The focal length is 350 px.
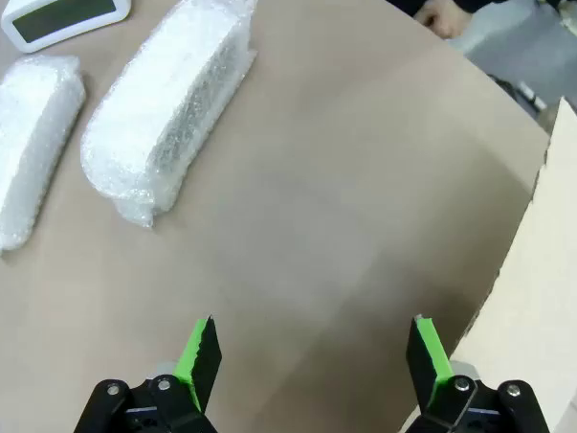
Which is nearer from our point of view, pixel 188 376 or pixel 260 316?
pixel 188 376

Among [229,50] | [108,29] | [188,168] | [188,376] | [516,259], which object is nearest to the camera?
[188,376]

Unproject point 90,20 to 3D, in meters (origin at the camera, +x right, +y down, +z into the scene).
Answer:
(-0.198, -0.196, 0.267)

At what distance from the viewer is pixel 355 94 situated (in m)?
0.286

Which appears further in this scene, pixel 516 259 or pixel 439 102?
pixel 439 102

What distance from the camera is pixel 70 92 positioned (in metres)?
0.232

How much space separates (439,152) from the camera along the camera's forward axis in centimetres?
28.2

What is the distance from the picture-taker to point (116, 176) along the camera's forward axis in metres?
0.182

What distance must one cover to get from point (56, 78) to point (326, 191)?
0.236 meters

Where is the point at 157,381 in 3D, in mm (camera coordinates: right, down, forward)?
(-41, 51, 94)

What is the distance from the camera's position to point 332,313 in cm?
24.7

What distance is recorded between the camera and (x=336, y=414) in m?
0.231

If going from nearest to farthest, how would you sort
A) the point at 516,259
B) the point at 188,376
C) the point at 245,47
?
the point at 188,376 → the point at 516,259 → the point at 245,47

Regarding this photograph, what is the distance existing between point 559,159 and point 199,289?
0.252 m

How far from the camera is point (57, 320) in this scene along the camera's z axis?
0.228 metres

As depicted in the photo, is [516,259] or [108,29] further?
[108,29]

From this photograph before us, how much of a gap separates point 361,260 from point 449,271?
0.254 feet

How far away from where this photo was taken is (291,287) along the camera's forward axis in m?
0.249

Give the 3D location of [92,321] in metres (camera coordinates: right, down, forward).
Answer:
(-0.152, 0.080, 0.231)

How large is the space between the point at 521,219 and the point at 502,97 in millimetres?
237

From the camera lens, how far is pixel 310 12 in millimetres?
302

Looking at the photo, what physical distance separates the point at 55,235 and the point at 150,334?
0.378 ft

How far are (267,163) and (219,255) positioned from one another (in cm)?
7.9
